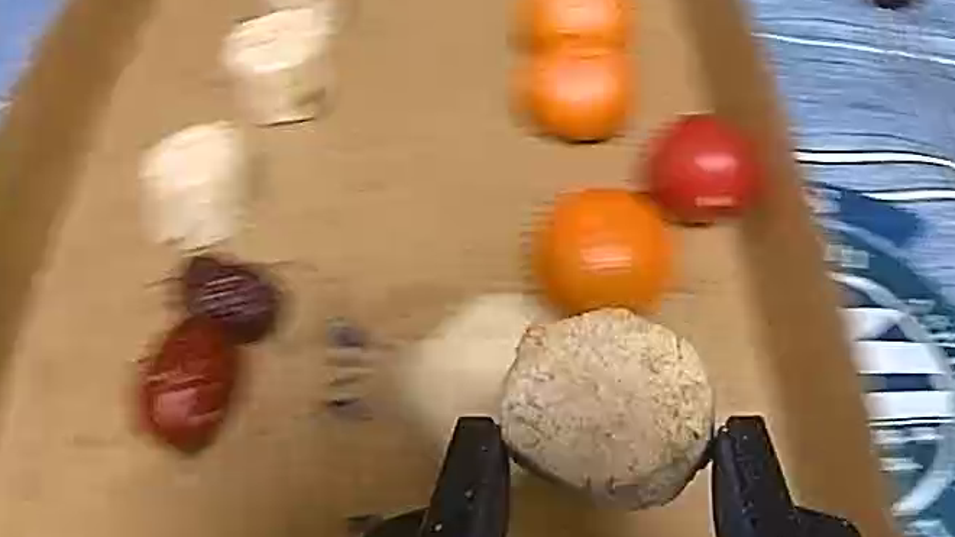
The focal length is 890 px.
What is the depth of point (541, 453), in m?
0.114
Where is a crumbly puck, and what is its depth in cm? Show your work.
Pixel: (609, 424)
Edges: (514, 360), (708, 450)
Size in the image = √((708 - 514)² + (450 - 360)²) = 214 px
Physical size ≈ 2.9 cm
Depth = focal length × physical size / size in the image = 890 × 2.9 / 214 = 12.1 cm
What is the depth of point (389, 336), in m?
0.210
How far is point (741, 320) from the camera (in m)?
0.234
